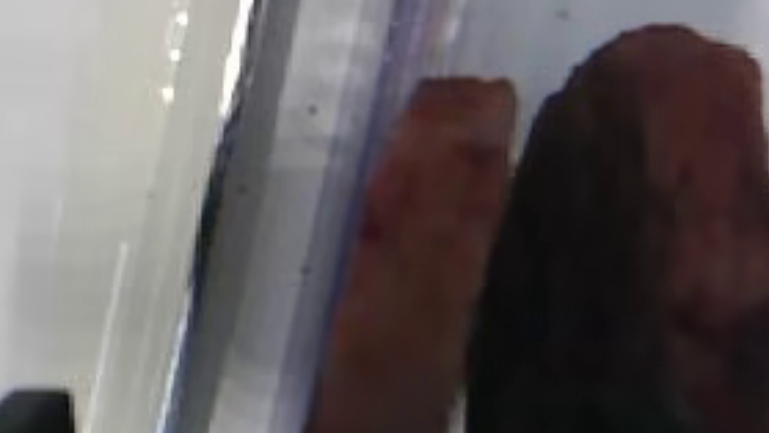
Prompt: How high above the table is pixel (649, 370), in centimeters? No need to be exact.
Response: Its height is 9 cm.

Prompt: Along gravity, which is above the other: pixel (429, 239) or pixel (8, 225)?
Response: It's pixel (429, 239).

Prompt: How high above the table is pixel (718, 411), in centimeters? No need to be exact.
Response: Its height is 9 cm.

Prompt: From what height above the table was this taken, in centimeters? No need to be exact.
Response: It's 22 cm up.

